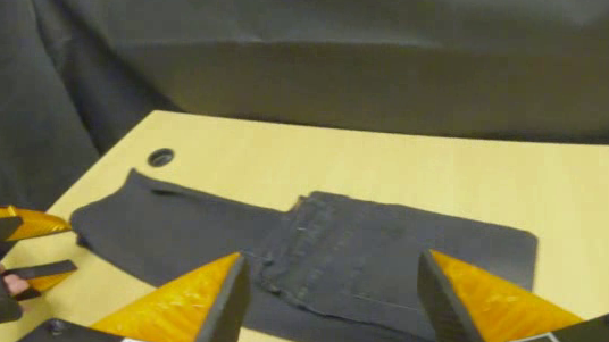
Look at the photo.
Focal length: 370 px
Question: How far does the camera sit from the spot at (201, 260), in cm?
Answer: 43.7 centimetres

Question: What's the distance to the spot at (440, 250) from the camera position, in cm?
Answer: 37.5 centimetres

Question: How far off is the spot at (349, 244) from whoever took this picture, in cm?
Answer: 40.0 centimetres

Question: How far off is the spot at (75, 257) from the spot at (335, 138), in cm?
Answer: 49.5 centimetres

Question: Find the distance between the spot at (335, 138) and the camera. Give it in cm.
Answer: 61.5 centimetres

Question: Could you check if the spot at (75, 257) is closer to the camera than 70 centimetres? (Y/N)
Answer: Y

